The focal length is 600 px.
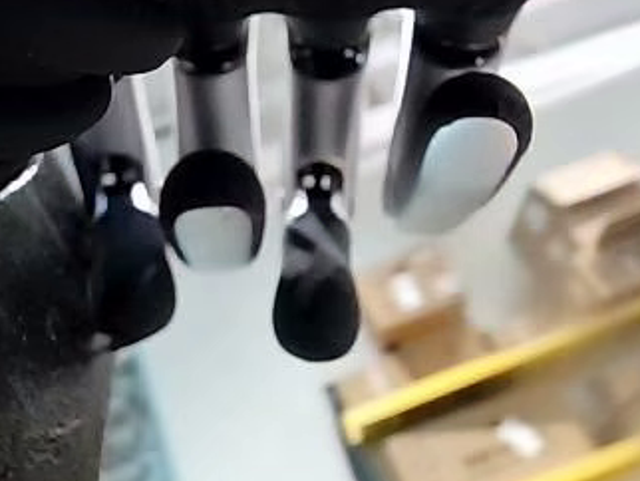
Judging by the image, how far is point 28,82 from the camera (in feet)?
0.196

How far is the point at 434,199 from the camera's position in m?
0.126

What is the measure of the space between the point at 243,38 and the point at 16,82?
5.8 cm

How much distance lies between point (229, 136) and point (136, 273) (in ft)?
0.112

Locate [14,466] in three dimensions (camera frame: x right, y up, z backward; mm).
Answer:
(-35, -26, -65)

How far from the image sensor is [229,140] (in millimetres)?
123

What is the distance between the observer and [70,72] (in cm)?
6.1

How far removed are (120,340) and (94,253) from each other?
0.057 feet

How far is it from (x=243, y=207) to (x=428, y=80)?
0.136 ft

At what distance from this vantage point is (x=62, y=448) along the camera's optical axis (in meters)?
0.075

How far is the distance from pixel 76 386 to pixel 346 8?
6.9cm

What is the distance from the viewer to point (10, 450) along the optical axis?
66 millimetres

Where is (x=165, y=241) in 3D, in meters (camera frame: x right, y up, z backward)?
(-0.031, 0.000, -0.121)

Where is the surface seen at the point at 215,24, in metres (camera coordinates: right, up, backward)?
(-0.017, 0.035, -0.097)

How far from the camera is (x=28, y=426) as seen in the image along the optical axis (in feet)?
0.231

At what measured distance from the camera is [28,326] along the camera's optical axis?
81 millimetres

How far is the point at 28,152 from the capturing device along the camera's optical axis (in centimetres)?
6.6
